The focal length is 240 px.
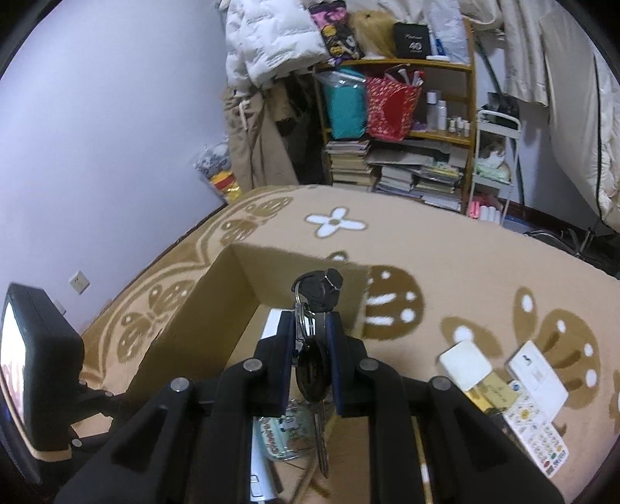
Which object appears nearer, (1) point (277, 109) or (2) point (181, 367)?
(2) point (181, 367)

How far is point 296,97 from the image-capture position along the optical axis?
1.00 meters

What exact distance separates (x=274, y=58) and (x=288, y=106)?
0.41 metres

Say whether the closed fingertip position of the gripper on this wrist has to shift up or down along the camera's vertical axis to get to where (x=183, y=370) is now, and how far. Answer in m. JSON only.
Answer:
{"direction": "down", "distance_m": 0.068}

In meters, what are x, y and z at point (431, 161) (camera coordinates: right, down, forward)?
(0.543, -0.426, 0.899)

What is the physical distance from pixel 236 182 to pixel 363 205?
2.888 feet

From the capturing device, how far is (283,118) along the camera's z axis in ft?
3.24

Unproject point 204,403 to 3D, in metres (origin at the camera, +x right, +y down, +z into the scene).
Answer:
(-0.034, 0.048, 0.063)

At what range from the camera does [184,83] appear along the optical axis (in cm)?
85.3

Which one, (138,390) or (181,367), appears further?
(181,367)

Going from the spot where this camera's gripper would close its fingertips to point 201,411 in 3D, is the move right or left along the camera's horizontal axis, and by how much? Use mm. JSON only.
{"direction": "left", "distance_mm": 38}

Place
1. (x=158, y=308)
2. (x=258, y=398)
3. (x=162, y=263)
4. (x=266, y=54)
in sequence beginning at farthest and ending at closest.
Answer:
(x=266, y=54)
(x=162, y=263)
(x=158, y=308)
(x=258, y=398)

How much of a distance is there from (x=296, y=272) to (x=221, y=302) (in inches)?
3.30

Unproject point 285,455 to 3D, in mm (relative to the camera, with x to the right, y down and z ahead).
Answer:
(-20, 170, 153)

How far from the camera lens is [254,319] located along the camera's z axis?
288 millimetres

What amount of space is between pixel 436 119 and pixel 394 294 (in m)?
0.93

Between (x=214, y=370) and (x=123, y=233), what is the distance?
1.04 m

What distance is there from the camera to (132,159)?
0.81 m

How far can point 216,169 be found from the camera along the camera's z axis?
1.08 metres

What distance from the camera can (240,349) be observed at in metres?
0.26

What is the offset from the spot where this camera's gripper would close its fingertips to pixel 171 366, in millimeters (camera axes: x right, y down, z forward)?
(-122, 59, 42)

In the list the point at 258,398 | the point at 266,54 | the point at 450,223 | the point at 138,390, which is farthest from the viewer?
the point at 266,54

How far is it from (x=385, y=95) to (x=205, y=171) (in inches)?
34.85

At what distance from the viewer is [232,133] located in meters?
1.00

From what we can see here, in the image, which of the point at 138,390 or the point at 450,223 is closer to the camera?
the point at 138,390

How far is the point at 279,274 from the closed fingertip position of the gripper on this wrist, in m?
0.11

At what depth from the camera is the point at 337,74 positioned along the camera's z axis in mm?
763
